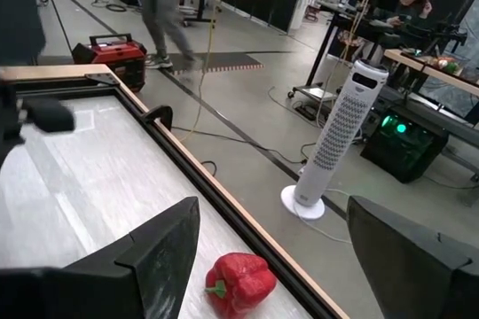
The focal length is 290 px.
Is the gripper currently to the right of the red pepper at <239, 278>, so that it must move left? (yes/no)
Yes.
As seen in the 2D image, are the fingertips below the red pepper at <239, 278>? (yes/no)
No.
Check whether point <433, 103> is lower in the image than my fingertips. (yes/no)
No.
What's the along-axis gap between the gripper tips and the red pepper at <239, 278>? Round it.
About 17 cm.
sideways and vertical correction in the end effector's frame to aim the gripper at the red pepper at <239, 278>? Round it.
2 cm left; 19 cm down.
